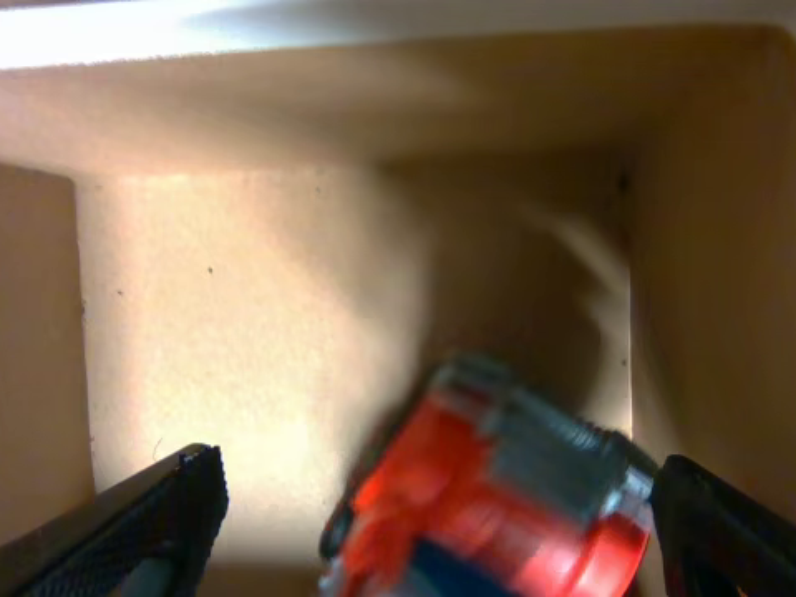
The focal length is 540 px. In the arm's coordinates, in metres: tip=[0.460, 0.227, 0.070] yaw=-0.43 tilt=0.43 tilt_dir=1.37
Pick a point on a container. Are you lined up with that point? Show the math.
Container: at (261, 199)
Spot straight below the gripper: (459, 403)
Gap right in the image: about -0.065 m
Gap up in the image: about 0.064 m
Image right, in the arm's axes = (cos(yaw), sin(yaw)) = (cos(-0.43), sin(-0.43)) = (0.909, -0.417)
Image up, in the arm's axes = (-sin(yaw), cos(yaw)) = (0.417, 0.909)
Move = gap right * image right + gap up * image up = -0.065 * (0.909, -0.417) + 0.064 * (0.417, 0.909) = (-0.032, 0.085) m
Target = tip + move = (0.460, 0.227) + (-0.032, 0.085) = (0.428, 0.312) m
Length of the move = sqrt((-0.032)^2 + 0.085^2) = 0.091 m
Lined up (within 0.02 m)? 0.091 >= 0.02, so no
